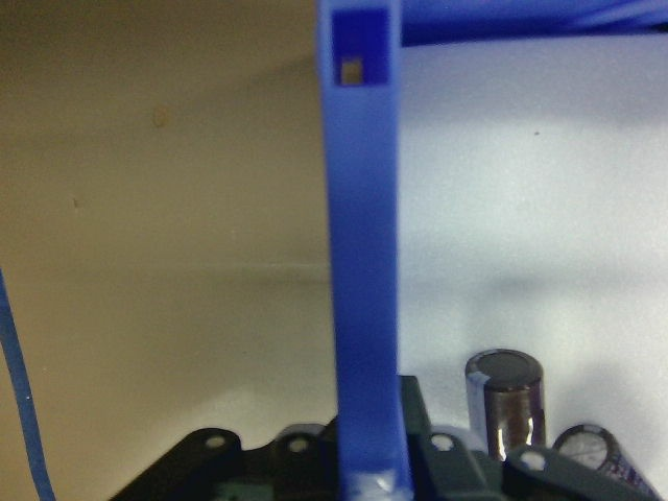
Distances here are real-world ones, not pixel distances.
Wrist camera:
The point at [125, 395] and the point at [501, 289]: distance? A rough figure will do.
approx. 8 inches

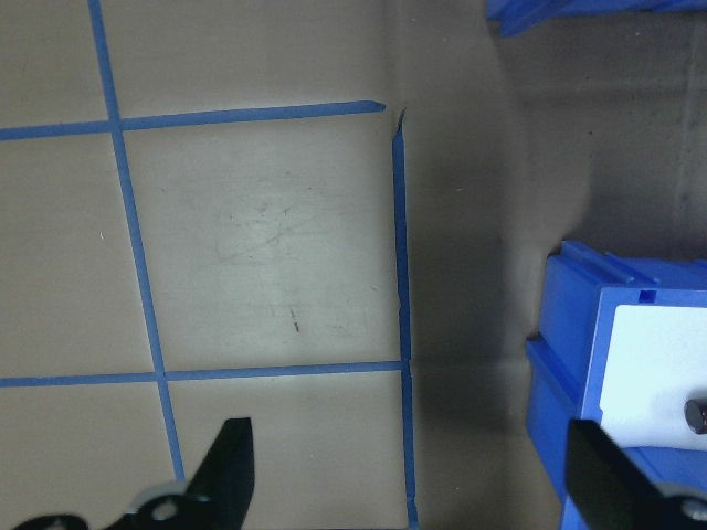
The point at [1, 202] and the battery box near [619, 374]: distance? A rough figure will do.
approx. 23 inches

